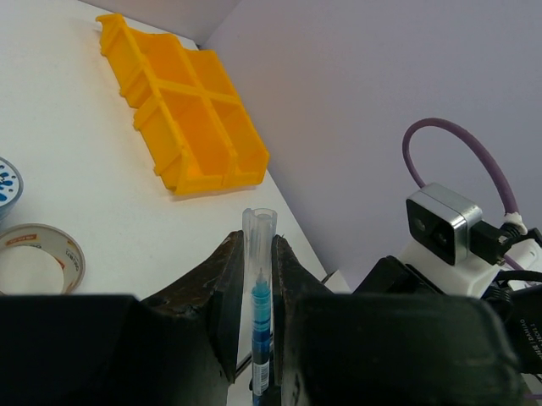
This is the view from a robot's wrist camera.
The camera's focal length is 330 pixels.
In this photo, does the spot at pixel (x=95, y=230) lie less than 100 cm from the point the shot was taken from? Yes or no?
Yes.
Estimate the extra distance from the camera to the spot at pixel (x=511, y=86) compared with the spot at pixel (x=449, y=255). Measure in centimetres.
37.7 cm.
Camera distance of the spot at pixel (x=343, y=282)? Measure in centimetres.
81.5 cm.
